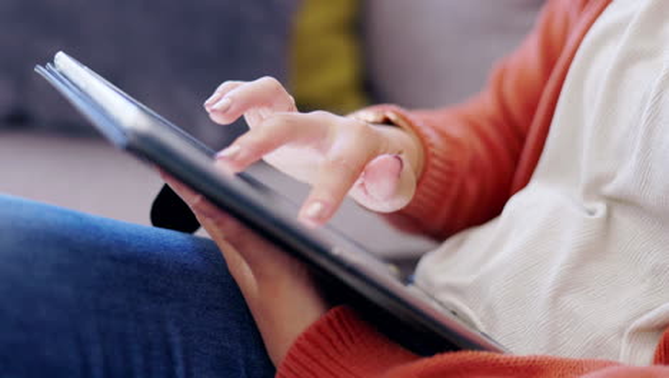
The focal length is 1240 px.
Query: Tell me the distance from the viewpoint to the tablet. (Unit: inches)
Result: 22.4 in.
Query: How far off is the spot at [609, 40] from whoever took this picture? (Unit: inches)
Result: 29.9 in.
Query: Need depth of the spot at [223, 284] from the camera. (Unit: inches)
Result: 27.8 in.
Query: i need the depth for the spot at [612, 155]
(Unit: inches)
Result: 29.0 in.
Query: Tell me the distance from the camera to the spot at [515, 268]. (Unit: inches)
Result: 28.7 in.
